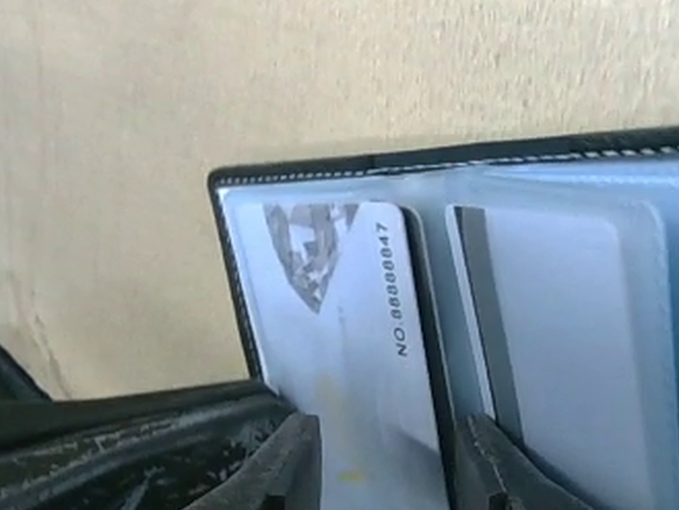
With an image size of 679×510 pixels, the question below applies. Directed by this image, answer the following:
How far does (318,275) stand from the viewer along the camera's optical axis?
16.1 cm

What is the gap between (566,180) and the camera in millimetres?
116

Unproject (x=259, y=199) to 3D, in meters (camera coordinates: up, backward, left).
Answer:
(0.011, -0.173, 0.017)

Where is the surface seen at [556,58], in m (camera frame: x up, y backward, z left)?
(0.029, -0.123, -0.033)

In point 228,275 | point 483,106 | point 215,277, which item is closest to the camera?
point 483,106

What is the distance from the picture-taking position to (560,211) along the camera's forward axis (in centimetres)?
10.9

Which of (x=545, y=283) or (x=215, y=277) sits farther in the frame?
(x=215, y=277)

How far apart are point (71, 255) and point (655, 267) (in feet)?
0.801

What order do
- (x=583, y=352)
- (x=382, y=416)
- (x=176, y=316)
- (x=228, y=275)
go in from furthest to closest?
(x=176, y=316), (x=228, y=275), (x=382, y=416), (x=583, y=352)

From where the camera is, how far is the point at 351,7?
0.514 feet

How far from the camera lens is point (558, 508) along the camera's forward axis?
93 mm

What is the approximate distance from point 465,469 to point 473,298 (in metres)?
0.028

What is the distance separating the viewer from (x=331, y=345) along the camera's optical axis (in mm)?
164

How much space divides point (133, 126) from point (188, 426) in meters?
0.104

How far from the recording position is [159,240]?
24.1 cm

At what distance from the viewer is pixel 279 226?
16.8cm

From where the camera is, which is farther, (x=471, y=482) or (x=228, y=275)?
(x=228, y=275)

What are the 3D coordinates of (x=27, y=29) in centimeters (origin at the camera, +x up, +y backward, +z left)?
(7.4, -28.4, 10.3)

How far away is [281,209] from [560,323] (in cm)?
7.1

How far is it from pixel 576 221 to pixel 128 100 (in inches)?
6.44

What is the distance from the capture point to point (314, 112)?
0.172 m

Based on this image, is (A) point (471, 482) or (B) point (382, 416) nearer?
(A) point (471, 482)

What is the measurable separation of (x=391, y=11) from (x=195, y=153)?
0.269ft
